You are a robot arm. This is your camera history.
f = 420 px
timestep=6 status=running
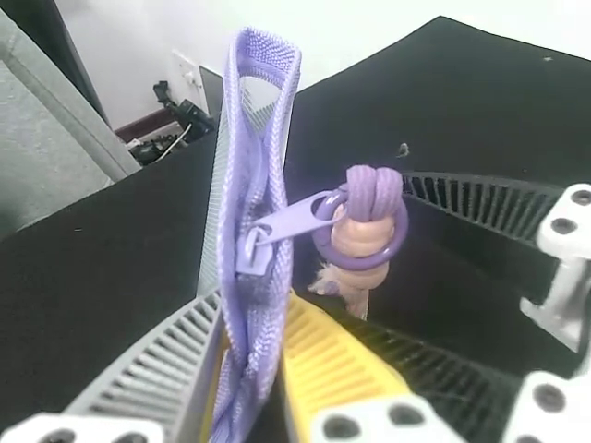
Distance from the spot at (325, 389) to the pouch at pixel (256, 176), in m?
0.060

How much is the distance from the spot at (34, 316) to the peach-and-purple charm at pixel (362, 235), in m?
0.281

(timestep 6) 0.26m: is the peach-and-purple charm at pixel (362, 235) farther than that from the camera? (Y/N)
N

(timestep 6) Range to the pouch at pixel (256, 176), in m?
0.122

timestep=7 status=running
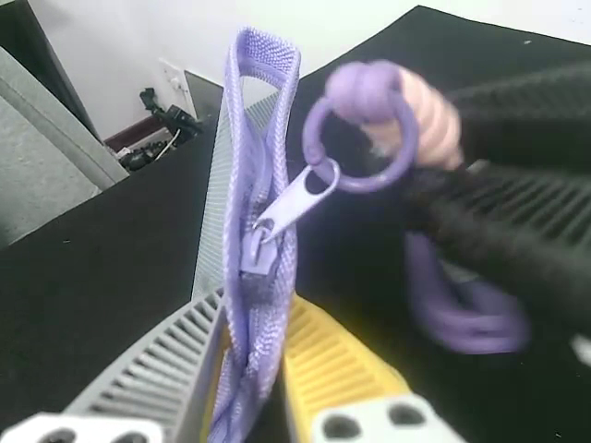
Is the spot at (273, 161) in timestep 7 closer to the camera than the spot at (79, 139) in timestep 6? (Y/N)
Y

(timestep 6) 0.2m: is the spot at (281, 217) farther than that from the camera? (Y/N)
N

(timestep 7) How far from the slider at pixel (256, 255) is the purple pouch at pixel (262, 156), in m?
0.032

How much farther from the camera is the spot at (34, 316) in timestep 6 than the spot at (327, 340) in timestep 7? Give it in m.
0.198

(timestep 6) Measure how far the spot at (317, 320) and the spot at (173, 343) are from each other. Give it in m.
0.037

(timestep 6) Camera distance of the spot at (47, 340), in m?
0.286

